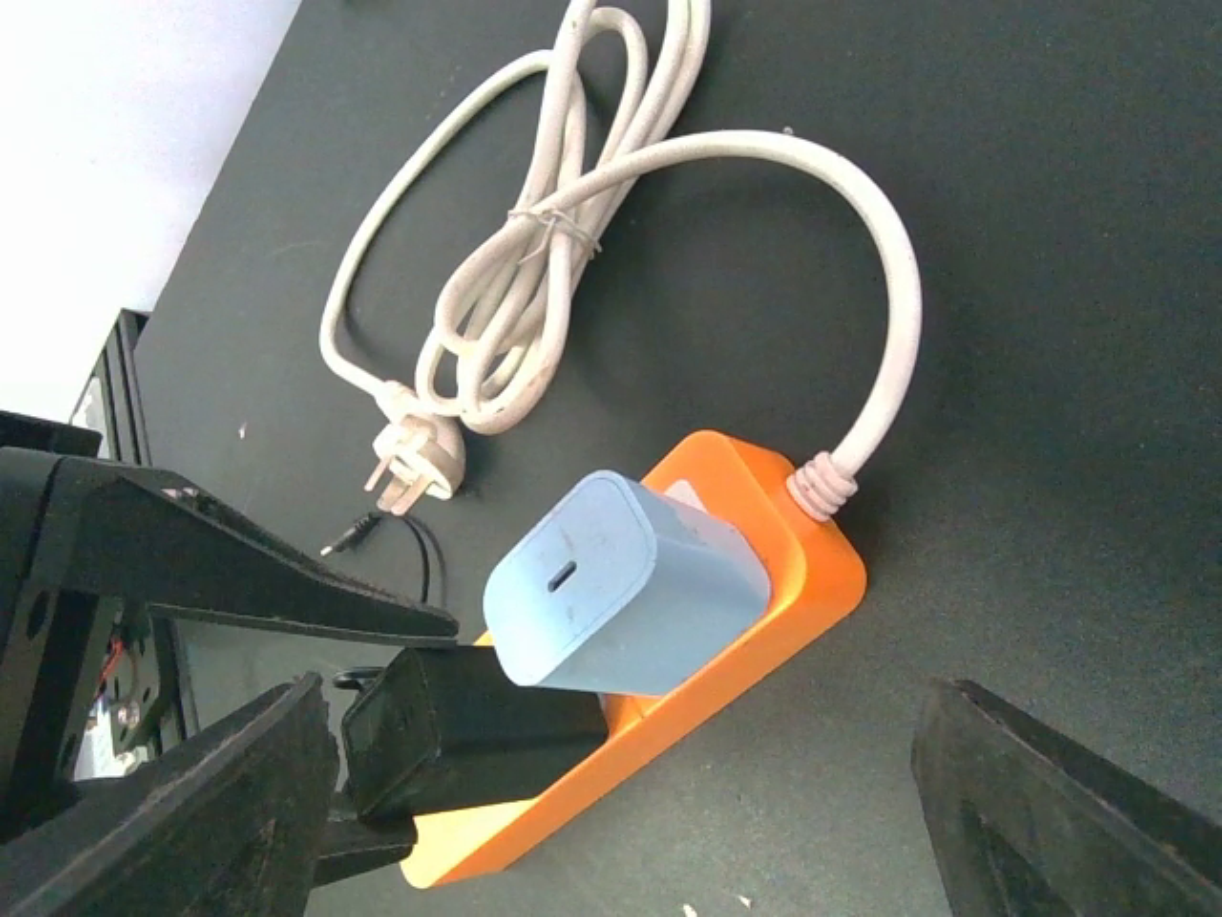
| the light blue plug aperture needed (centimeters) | 4.7 |
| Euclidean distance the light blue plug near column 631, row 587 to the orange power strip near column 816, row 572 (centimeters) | 4.9 |
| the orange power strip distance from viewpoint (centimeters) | 15.9 |
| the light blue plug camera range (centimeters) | 13.1 |
